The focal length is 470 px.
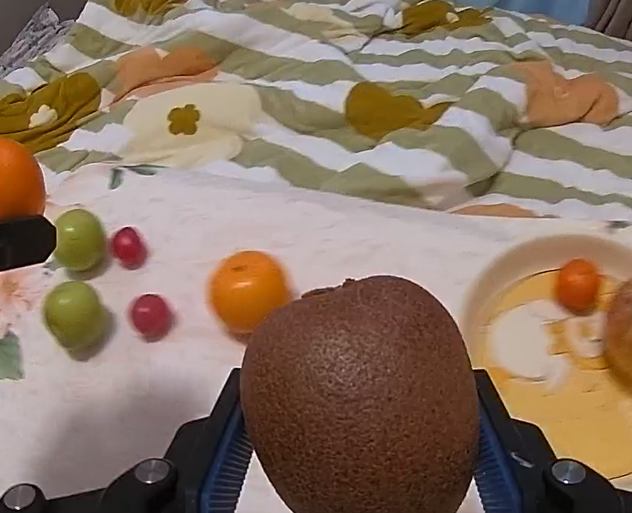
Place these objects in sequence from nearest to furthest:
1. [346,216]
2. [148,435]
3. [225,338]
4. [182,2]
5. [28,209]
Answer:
1. [28,209]
2. [148,435]
3. [225,338]
4. [346,216]
5. [182,2]

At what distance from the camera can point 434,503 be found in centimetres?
8.6

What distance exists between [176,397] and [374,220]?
0.211 metres

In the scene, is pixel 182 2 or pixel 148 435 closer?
pixel 148 435

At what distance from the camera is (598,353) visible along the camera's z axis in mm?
275

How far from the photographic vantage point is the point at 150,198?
0.444m

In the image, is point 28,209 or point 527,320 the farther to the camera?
point 527,320

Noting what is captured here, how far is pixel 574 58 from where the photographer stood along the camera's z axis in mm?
874

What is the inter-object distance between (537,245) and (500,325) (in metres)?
0.065

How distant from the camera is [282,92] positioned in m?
0.809

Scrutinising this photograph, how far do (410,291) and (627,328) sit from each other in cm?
20.8

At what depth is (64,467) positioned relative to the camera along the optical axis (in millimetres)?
277

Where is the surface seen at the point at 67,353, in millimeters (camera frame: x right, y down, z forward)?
(-205, 77, 339)

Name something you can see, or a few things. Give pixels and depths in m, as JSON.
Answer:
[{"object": "fuzzy brown kiwi", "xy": [362, 413], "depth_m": 0.087}]

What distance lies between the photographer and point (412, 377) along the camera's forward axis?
0.296 feet

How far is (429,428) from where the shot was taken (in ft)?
0.285

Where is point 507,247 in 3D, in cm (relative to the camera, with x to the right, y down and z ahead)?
(13.3, -0.6, 30.6)

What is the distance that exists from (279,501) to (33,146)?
3.217ft
